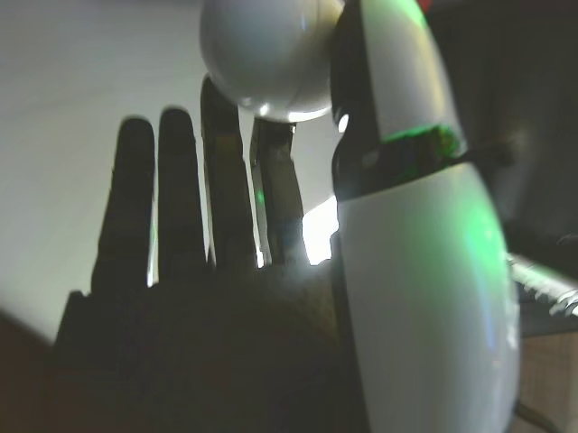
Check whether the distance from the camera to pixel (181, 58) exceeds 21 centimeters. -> Yes
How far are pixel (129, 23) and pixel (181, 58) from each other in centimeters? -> Somewhere around 5.3 centimeters.
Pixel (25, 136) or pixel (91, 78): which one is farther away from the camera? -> Pixel (91, 78) is farther.
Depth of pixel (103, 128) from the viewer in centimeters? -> Roughly 23.3 centimeters.
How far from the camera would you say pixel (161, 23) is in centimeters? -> Roughly 26.8 centimeters from the viewpoint.
